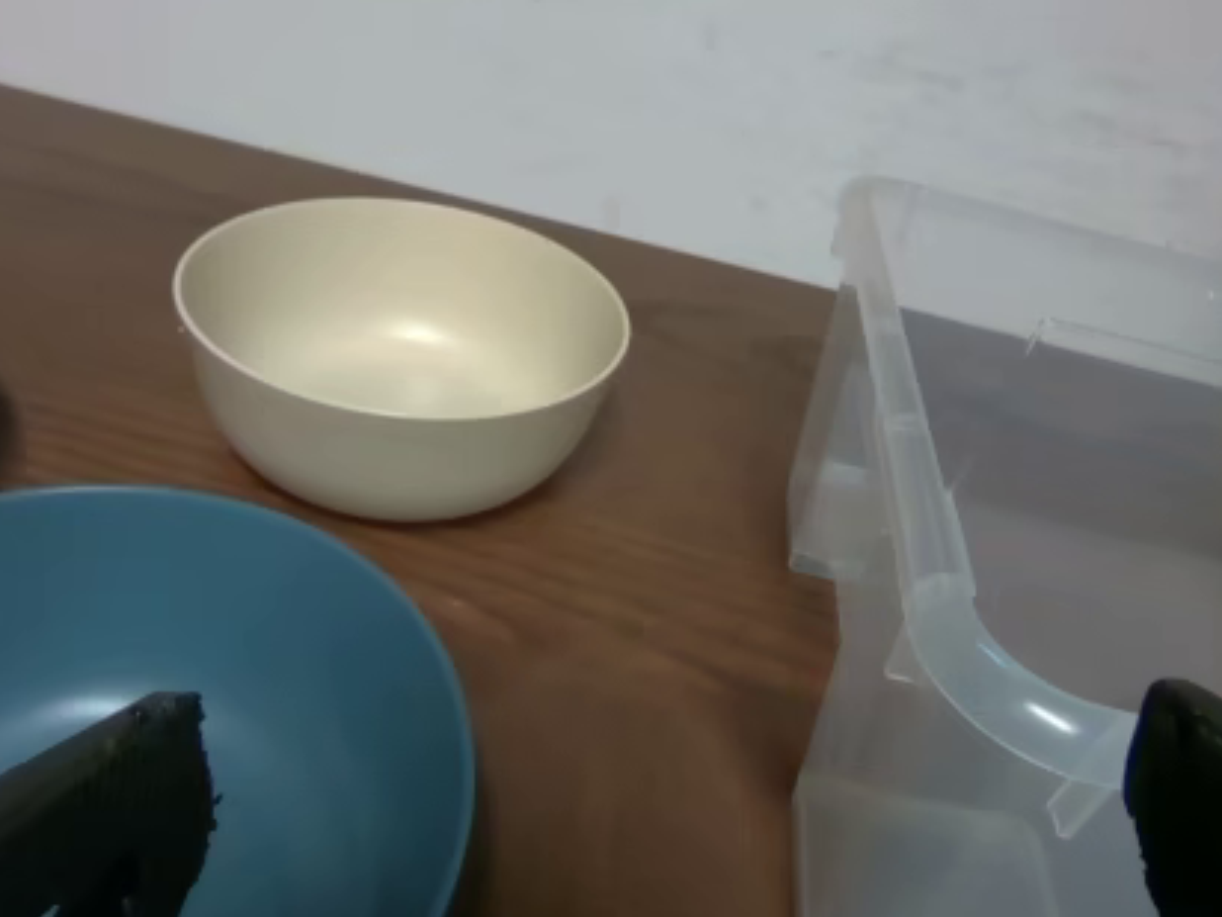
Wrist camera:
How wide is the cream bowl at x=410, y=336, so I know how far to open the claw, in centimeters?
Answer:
Just about 14.8 centimeters.
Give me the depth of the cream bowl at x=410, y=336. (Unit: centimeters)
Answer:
Looks like 43.8 centimeters.
